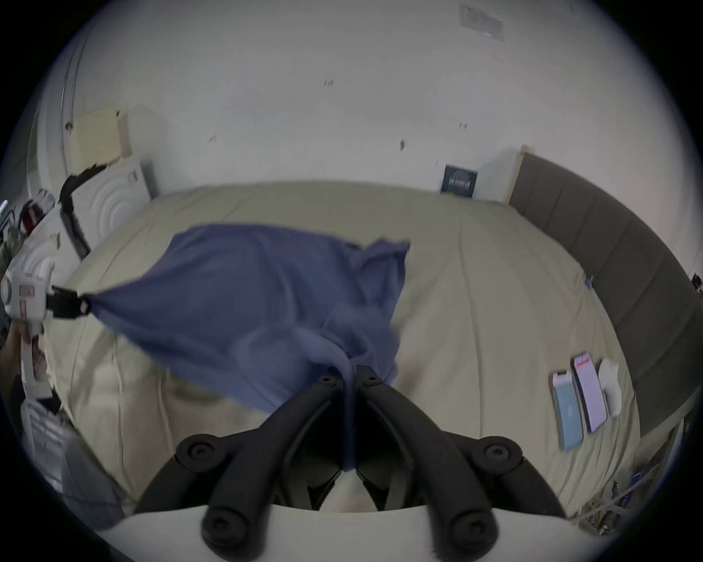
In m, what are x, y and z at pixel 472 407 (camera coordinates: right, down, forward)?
(0.155, 0.161, 0.205)

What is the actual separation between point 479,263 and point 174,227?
909 millimetres

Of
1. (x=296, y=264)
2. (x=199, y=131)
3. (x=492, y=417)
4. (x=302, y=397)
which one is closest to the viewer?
(x=302, y=397)

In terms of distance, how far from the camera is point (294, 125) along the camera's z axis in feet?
2.50

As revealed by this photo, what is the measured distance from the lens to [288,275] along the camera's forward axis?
30.5 centimetres

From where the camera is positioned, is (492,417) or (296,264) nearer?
(492,417)

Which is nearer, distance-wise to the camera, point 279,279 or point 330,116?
point 279,279

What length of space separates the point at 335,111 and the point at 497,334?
3.247 feet

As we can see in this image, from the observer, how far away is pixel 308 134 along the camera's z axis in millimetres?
788

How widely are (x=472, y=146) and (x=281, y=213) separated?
0.91 meters

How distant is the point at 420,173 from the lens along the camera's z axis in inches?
34.29

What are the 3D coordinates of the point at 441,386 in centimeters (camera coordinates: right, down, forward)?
(11.4, 13.5, 22.9)

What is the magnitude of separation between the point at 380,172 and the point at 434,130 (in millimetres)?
334

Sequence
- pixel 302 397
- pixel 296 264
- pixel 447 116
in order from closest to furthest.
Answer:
pixel 302 397, pixel 296 264, pixel 447 116

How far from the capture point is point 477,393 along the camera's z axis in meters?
0.22

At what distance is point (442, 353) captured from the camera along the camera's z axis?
10.39 inches

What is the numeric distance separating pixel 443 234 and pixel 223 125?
115.5 centimetres

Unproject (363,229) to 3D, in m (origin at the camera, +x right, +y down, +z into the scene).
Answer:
(0.027, -0.126, 0.499)

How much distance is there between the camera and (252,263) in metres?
0.31

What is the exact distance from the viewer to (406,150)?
2.648ft

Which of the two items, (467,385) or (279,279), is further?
(279,279)

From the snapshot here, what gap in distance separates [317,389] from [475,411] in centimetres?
23.7

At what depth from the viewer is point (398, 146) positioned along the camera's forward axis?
2.615 ft
